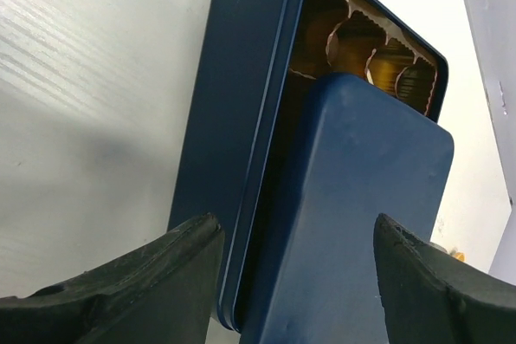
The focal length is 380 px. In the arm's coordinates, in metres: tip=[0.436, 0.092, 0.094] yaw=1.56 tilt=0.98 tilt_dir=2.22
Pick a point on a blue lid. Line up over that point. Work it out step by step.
Blue lid: pixel (369, 162)
Where the gripper would land: (238, 196)
Error right in the image ~ 0.066 m
Error up in the image ~ 0.006 m
Image right, in the arm's axes = (cos(yaw), sin(yaw)) = (cos(1.56), sin(1.56)) = (0.011, 1.000)
Image up, in the arm's axes = (-sin(yaw), cos(yaw)) = (-1.000, 0.011)
Move = error right * image right + error up * image up = 0.066 * (0.011, 1.000) + 0.006 * (-1.000, 0.011) = (-0.005, 0.066) m
Goal = tip + move = (0.436, 0.092) + (-0.005, 0.066) = (0.431, 0.158) m
Length of the move = sqrt((-0.005)**2 + 0.066**2) = 0.066 m
Lined up before the move (within 0.02 m)? 0.066 >= 0.02, so no
